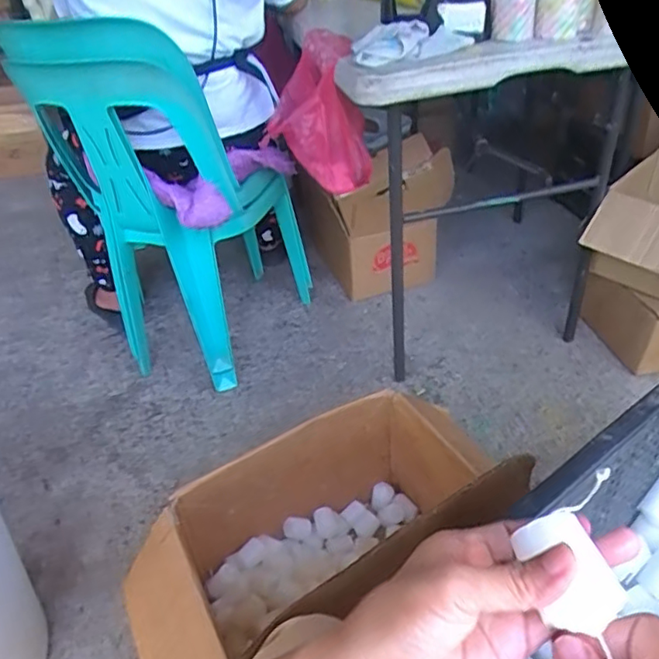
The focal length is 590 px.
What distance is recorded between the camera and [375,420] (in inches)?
39.81

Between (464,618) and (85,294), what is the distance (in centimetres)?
182.3

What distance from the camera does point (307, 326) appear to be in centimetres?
163.5

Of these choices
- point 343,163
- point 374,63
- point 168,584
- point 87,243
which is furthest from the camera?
point 87,243

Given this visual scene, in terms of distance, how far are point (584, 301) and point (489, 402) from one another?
13.97 inches

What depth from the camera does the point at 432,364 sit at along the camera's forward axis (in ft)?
4.755

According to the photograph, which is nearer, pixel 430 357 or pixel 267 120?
pixel 267 120

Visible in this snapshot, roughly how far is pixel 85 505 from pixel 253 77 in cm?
95.1

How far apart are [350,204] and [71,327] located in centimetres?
98.2

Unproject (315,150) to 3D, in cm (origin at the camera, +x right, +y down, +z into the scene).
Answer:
(-2.8, -35.1, 116.0)

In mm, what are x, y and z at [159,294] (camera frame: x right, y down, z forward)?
(-536, -111, 1862)

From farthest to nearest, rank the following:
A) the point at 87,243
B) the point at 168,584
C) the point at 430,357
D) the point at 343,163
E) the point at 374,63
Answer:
the point at 87,243 → the point at 430,357 → the point at 343,163 → the point at 374,63 → the point at 168,584

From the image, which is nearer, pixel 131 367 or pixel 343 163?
pixel 343 163

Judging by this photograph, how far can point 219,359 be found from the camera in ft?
4.635

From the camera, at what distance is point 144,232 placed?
4.280 ft

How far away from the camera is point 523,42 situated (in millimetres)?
1010

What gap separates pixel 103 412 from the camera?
1483mm

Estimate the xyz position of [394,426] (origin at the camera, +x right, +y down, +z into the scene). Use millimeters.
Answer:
(110, 166, 1008)

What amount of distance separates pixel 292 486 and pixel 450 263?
3.294 feet

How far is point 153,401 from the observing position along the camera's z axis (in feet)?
4.796

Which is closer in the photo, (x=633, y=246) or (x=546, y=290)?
(x=633, y=246)

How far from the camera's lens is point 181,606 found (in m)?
0.789

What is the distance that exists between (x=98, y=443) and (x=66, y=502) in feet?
0.538
